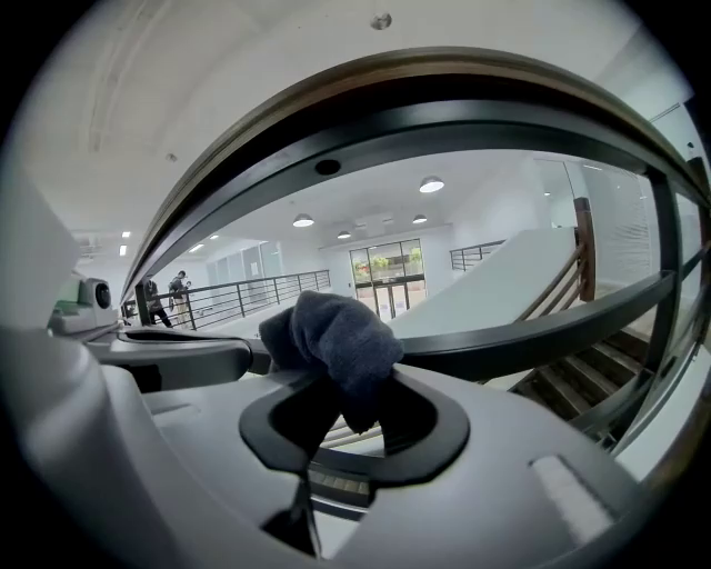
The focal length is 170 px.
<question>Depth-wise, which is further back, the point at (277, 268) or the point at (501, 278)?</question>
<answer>The point at (277, 268).</answer>
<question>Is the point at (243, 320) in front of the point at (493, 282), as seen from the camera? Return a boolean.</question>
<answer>False</answer>
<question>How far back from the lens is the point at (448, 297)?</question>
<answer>4.8 feet.</answer>
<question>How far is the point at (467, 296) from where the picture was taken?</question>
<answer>4.6 feet.</answer>
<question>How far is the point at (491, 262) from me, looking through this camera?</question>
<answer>4.3 feet.</answer>
